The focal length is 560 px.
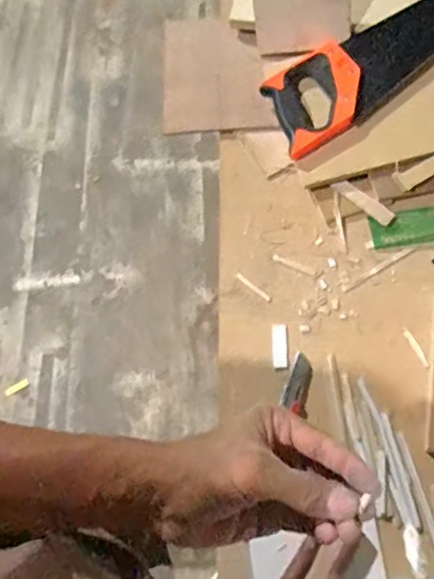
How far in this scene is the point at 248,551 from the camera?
0.596 meters

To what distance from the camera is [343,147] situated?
27.23 inches

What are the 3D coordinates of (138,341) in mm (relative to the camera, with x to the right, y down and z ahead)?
(-200, 129, 1492)

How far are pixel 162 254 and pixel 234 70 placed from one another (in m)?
0.830

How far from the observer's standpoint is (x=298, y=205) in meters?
0.696

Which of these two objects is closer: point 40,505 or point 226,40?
point 40,505

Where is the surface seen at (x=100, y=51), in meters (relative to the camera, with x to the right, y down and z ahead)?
(-0.356, -0.728, 1.680)

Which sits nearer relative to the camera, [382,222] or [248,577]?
[248,577]

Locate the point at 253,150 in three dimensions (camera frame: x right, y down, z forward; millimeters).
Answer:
(48, -182, 721)

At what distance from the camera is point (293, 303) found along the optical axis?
2.183 ft

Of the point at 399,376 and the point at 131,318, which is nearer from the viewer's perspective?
the point at 399,376

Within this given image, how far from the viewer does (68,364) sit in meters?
1.482

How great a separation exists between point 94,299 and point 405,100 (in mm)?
1024

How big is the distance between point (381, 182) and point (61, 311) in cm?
103.3

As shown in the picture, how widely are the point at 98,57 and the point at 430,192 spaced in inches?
52.21

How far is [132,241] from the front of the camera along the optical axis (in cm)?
155.4

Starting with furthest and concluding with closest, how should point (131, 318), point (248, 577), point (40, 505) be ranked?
point (131, 318), point (248, 577), point (40, 505)

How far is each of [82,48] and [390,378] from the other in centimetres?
148.4

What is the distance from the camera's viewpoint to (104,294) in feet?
4.949

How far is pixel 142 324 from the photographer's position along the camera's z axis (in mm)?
1497

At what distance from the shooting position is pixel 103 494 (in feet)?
1.207

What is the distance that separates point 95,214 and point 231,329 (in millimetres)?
1022

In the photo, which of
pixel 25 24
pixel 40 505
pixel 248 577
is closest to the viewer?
pixel 40 505
